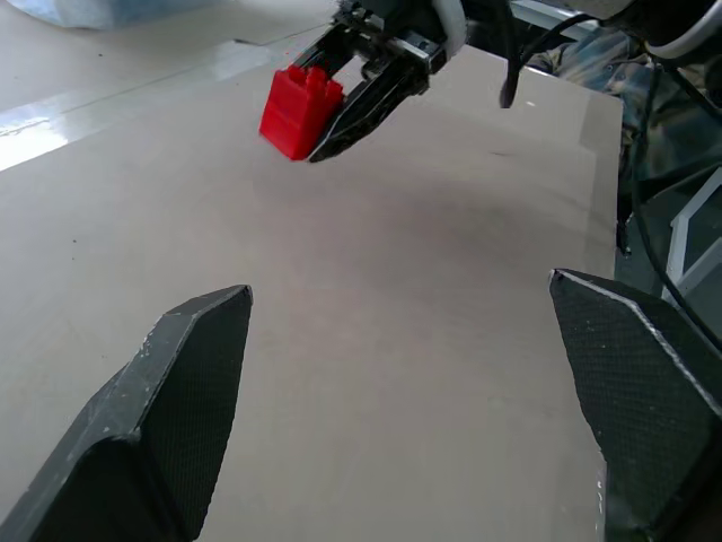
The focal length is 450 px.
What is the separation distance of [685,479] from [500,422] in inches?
5.45

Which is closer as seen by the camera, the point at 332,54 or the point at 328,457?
the point at 328,457

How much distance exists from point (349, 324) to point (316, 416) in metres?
0.05

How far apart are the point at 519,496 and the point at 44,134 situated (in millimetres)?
344

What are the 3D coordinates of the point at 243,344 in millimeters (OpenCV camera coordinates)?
(-25, 15, 93)

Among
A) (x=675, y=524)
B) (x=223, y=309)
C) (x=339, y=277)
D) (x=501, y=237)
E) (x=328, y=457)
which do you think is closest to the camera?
(x=675, y=524)

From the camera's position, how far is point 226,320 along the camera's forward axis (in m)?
0.09

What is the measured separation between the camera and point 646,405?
67 mm

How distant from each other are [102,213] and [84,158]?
2.42 inches

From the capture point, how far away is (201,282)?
220 millimetres

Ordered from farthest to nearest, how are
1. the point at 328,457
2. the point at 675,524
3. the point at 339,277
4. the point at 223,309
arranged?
the point at 339,277 > the point at 328,457 > the point at 223,309 > the point at 675,524

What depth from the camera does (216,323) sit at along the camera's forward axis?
0.08 m

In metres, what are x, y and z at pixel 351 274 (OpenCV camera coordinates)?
(-0.005, 0.001, 0.244)

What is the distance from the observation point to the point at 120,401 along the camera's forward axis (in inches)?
2.37

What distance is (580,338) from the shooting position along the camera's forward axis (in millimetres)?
87

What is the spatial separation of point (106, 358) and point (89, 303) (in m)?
0.03

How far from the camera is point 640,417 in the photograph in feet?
0.23

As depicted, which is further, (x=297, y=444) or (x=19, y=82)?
(x=19, y=82)

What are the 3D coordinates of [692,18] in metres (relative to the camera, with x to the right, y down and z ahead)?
(0.194, -0.149, 0.258)

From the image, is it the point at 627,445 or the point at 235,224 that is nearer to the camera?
the point at 627,445

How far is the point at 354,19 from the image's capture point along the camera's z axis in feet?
0.79

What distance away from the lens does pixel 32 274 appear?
20.4 centimetres

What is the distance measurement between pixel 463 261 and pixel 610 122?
37.2cm
